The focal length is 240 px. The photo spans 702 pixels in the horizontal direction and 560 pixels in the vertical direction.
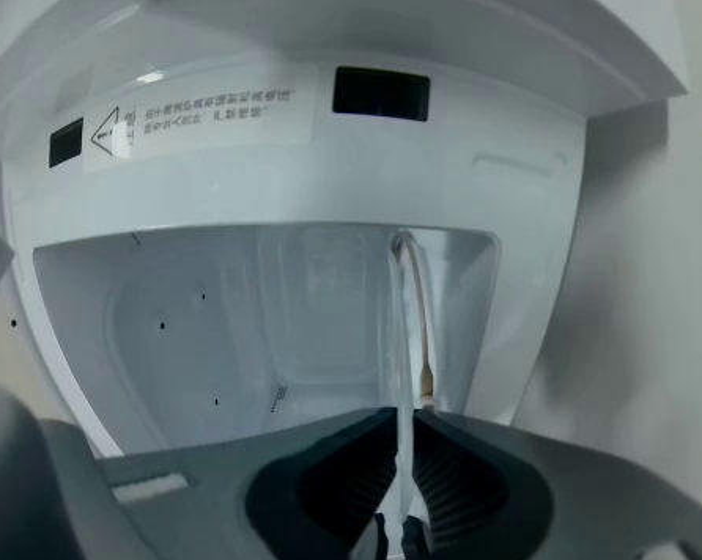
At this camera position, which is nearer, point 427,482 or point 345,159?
point 345,159

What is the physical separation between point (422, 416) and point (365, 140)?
10.0cm

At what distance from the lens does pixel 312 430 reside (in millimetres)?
82

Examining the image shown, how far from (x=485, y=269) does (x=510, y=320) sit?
0.058 feet

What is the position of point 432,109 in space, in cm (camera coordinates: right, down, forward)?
(1.6, -3.7, 4.4)

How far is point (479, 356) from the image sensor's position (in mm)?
63

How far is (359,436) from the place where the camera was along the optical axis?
77 mm

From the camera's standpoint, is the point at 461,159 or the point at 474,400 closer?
the point at 461,159

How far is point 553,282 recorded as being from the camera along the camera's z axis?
0.180ft

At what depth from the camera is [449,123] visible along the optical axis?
0.146 feet

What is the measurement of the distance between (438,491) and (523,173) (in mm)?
115

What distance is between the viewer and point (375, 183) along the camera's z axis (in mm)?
49

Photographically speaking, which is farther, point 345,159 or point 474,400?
point 474,400

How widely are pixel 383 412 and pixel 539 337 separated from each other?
70 millimetres

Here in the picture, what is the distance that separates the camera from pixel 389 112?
0.146ft

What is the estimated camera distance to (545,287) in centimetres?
5.5

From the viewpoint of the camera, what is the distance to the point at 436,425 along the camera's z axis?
0.079 m

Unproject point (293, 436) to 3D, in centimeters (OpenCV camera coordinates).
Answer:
(-2.3, 5.6, 7.8)

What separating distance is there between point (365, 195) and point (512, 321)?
54mm

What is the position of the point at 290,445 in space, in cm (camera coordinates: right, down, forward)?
(-2.3, 5.5, 7.1)

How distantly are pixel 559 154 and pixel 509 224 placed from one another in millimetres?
25
